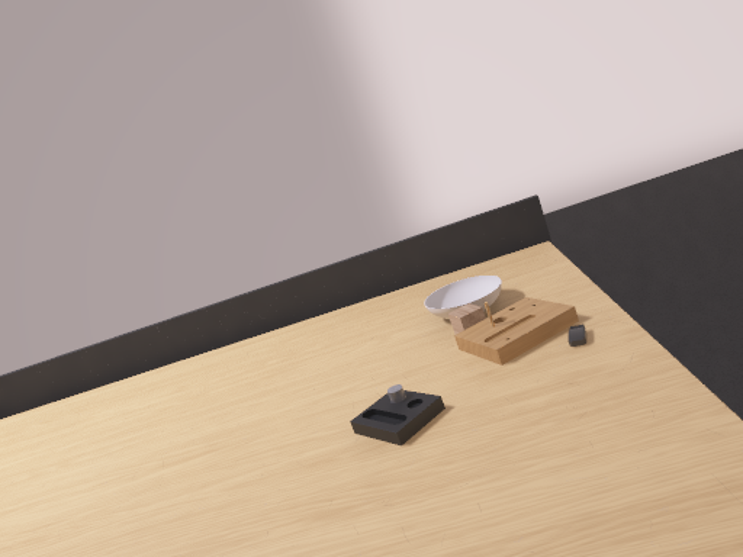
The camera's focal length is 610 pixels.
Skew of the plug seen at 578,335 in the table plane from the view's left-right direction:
71 degrees
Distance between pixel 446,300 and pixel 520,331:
11.5 inches
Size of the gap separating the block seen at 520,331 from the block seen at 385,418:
4.8 inches
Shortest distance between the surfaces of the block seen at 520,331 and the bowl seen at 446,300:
2.1 inches
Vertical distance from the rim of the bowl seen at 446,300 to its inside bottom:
1.6 inches
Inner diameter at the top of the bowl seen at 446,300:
5.8 inches
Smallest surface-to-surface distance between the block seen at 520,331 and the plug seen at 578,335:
0.9 inches
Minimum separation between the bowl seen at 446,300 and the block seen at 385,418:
9.3 inches
